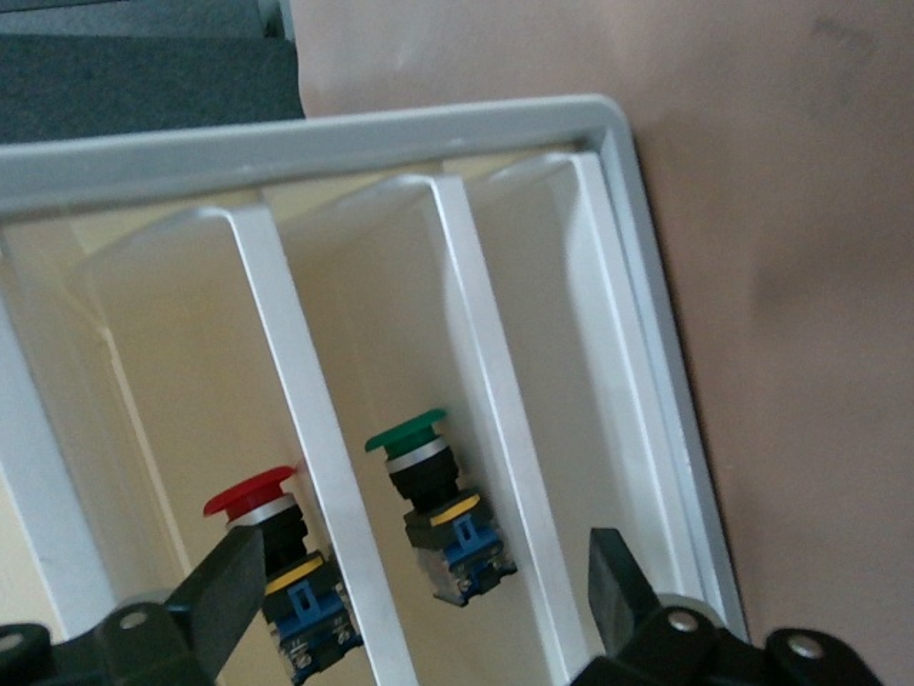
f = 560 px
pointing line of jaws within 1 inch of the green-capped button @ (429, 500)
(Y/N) Y
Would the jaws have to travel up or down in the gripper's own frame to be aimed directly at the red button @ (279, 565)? down
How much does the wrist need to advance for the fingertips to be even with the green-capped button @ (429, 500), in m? approx. 0.072 metres
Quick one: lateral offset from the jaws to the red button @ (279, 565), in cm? 6.2 centimetres to the left
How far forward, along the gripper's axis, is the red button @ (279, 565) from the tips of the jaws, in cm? approx. 5.1 centimetres
